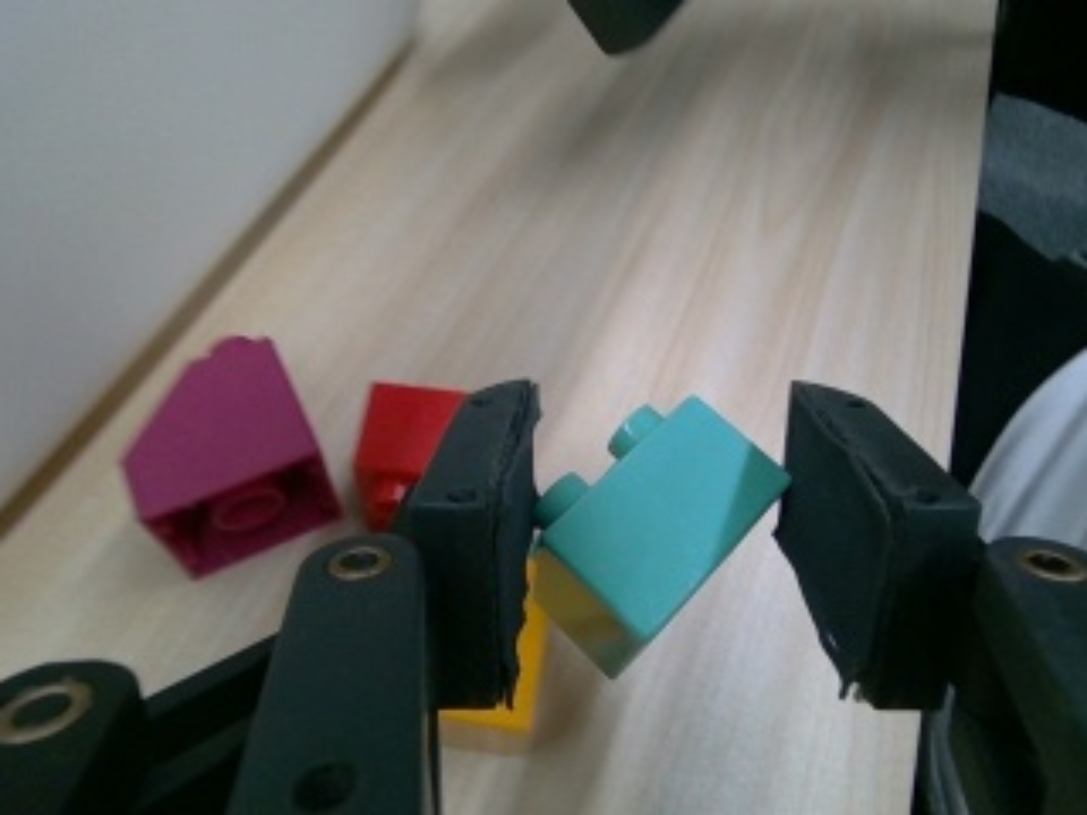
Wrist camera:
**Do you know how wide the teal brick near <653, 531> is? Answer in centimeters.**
1.6 cm.

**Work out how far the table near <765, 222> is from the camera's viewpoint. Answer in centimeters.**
23.2 cm.

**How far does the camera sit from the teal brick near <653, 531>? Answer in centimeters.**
8.3 cm.

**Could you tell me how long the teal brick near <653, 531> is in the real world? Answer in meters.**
0.032 m.

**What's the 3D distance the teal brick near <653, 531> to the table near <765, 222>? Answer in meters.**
0.173 m.

